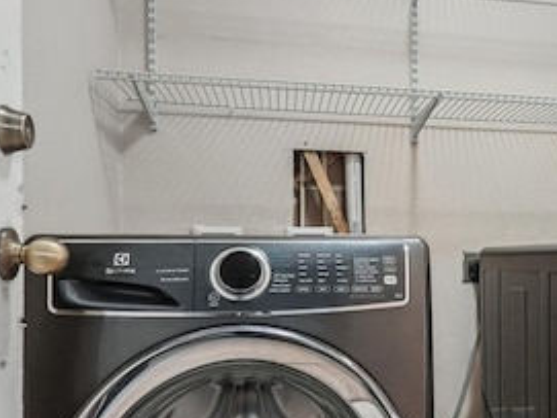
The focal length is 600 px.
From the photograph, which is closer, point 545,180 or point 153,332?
point 153,332

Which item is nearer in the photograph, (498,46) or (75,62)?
(75,62)

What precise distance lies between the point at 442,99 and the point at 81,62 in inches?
38.7

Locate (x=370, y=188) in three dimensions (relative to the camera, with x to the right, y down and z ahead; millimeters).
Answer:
(321, -67, 2012)

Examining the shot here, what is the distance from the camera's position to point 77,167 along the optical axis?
1.54 metres

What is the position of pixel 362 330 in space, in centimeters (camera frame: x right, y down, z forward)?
(15, 21, 101)

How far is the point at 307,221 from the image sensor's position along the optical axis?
2.03 metres

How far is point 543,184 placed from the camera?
2016mm

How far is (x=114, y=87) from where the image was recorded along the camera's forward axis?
1.92 m

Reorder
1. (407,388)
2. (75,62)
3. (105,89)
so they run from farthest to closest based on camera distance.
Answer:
(105,89), (75,62), (407,388)

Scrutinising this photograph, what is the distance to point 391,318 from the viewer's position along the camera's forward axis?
102cm

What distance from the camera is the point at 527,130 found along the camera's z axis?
2.04 m

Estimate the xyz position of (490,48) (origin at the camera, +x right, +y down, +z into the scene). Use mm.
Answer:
(753, -566, 2071)

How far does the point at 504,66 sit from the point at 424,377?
1.44 meters

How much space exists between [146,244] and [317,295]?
296mm

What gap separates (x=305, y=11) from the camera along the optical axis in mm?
2080

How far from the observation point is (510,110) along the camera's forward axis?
197 centimetres

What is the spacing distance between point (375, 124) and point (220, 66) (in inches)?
20.7

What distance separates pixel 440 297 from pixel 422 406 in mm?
1021

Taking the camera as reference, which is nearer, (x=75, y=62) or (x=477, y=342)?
(x=75, y=62)

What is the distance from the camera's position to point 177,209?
6.63 feet

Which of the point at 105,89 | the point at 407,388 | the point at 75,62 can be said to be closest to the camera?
the point at 407,388

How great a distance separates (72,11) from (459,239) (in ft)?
4.22
